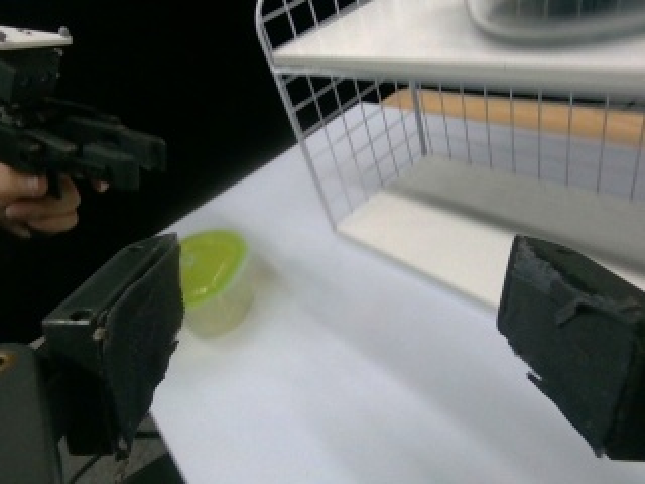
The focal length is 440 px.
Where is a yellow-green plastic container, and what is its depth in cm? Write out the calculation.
Position in the image: (216, 255)
Edges: (211, 230), (221, 330)
Span in the image = √((221 - 211)² + (330 - 230)²) = 100 px
True span ≈ 10.1 cm
Distance = focal length × true span / span in the image = 440 × 10.1 / 100 = 44.4 cm
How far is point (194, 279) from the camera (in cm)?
41.0
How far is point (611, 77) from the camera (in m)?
0.17
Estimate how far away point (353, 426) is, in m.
0.31
